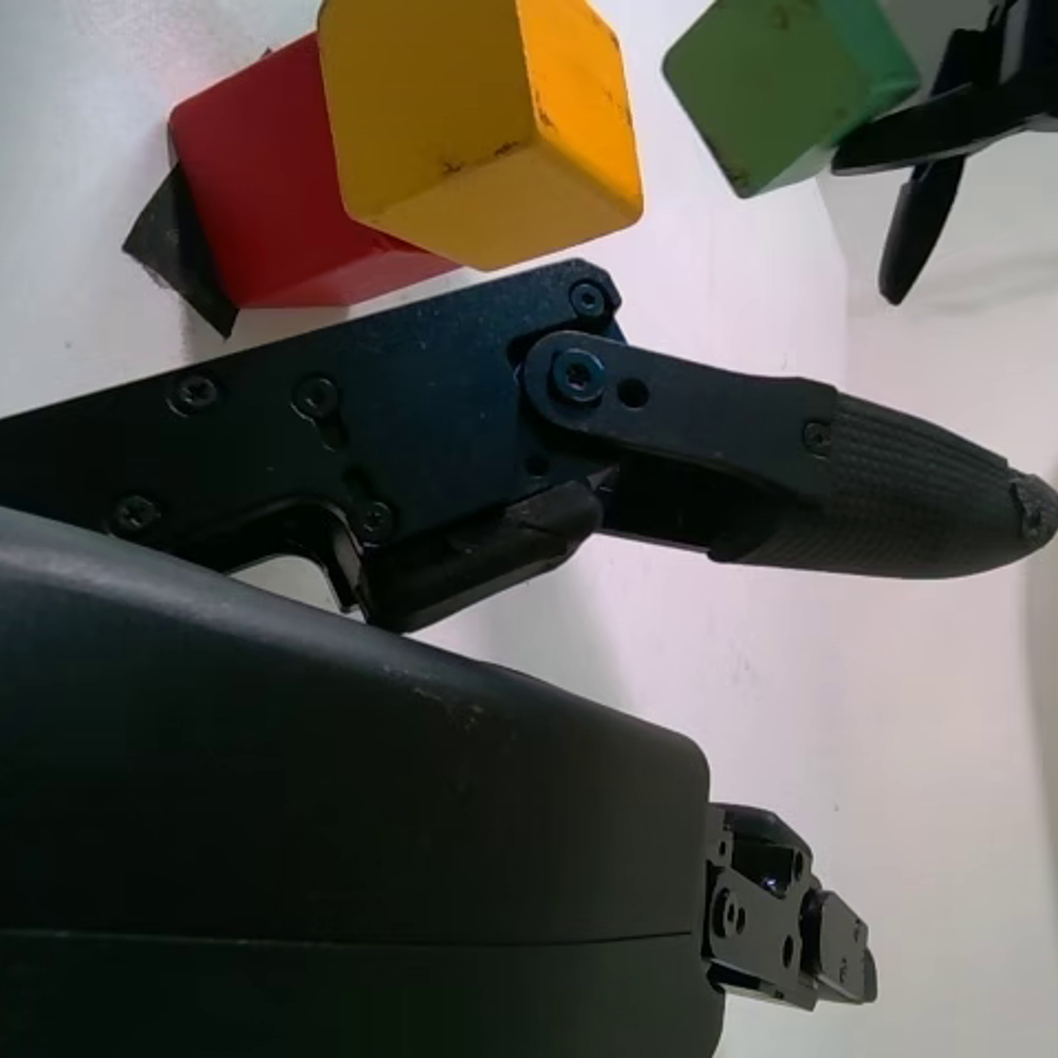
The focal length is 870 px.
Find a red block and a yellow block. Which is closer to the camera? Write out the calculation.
Red block: pixel (254, 148), depth ≈ 18.9 cm
Yellow block: pixel (479, 111), depth ≈ 16.1 cm
Depths: 16.1 < 18.9
Closer to the camera: yellow block
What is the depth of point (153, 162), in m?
0.19
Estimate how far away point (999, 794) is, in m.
0.64
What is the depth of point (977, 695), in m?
0.68
